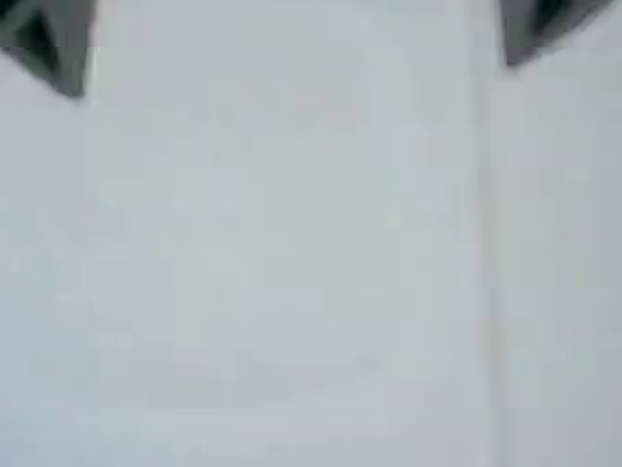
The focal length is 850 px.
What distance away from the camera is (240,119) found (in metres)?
0.226

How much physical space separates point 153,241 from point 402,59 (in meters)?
0.082

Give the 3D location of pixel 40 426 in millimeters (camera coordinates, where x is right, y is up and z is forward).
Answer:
(-77, -56, 237)

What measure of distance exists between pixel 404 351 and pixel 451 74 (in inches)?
3.00

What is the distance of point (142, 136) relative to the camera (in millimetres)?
225

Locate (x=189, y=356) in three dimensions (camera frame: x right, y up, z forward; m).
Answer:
(-0.034, -0.035, 0.237)

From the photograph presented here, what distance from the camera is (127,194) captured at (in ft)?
0.745

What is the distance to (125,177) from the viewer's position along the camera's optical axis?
0.742 ft

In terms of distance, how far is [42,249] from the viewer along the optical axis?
0.228 metres

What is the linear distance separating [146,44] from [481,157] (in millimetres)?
93

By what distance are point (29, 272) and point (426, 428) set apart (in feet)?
0.393

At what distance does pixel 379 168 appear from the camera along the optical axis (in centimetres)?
23.1

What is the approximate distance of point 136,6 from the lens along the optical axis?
0.218 metres

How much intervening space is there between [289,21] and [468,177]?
63 millimetres

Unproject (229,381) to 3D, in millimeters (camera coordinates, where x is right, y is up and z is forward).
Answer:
(-23, -42, 239)

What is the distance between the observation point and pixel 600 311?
0.243 metres

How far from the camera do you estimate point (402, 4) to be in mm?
224

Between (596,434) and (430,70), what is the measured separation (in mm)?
112
